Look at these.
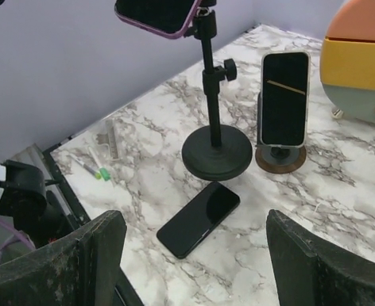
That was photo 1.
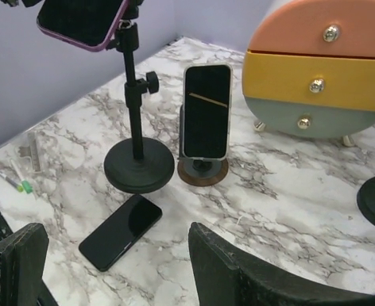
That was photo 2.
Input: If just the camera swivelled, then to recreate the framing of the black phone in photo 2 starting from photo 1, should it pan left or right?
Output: right
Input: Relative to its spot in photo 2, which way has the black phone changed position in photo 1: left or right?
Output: right
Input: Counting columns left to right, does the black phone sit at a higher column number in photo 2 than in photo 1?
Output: no
